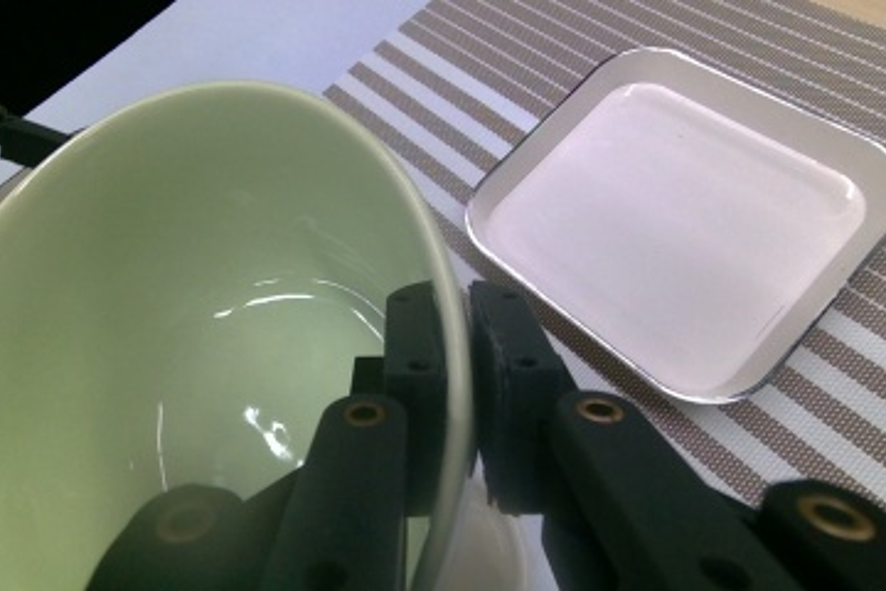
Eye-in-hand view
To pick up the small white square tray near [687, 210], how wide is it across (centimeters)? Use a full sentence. To fit around the small white square tray near [687, 210], the fingers should spread 15.4 cm.
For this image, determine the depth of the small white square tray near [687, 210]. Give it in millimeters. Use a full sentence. The range from the camera to the small white square tray near [687, 210] is 259 mm.
